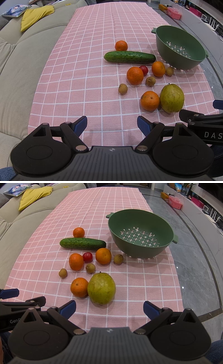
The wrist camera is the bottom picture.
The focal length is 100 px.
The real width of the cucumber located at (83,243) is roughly 0.04 m.
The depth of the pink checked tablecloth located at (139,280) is 0.27 m.
